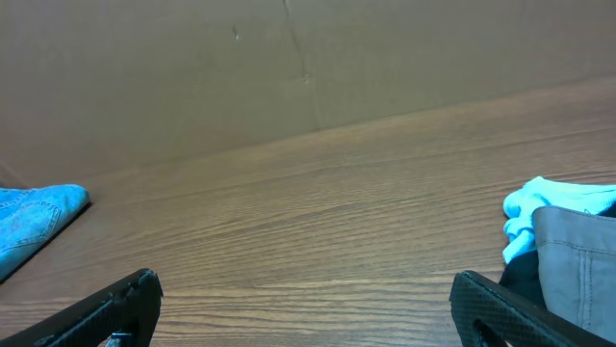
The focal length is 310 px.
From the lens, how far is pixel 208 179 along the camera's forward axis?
0.586 meters

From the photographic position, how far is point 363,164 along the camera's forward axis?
48.1cm

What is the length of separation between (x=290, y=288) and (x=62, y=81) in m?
0.677

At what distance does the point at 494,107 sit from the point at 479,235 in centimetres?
30.8

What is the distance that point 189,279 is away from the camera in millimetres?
371

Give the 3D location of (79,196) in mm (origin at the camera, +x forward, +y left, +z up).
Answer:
(601, 439, -47)

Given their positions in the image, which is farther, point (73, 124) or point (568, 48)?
point (73, 124)

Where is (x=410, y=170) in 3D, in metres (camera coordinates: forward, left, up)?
(0.434, -0.146, 0.003)

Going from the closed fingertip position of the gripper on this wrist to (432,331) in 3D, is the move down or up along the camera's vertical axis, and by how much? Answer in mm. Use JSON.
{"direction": "down", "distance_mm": 90}

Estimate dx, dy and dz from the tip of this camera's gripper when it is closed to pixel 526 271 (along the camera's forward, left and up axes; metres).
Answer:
(0.146, -0.173, -0.042)

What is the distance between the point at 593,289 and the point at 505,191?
15.9 cm

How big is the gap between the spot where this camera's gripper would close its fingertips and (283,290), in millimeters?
240

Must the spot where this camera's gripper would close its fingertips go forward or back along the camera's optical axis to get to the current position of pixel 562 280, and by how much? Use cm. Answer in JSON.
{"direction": "forward", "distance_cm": 12.1}

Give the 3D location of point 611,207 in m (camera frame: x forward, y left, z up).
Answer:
(0.267, -0.264, -0.031)

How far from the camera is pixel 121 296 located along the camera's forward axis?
7.6 centimetres

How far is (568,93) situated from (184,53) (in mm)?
661

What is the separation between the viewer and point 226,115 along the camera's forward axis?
2.112 feet

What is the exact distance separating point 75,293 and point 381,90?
563 mm

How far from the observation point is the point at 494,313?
0.244 ft

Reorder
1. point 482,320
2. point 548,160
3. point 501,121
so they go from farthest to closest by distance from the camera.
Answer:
point 501,121, point 548,160, point 482,320

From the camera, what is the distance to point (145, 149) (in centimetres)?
72.1

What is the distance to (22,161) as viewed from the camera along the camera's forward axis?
797 millimetres

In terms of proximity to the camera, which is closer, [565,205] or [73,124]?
[565,205]

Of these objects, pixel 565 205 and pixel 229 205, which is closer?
pixel 565 205

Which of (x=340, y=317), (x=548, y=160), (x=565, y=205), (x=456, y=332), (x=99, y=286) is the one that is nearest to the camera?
(x=456, y=332)

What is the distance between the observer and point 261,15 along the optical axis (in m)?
0.532

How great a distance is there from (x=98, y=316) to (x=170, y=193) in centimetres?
55.4
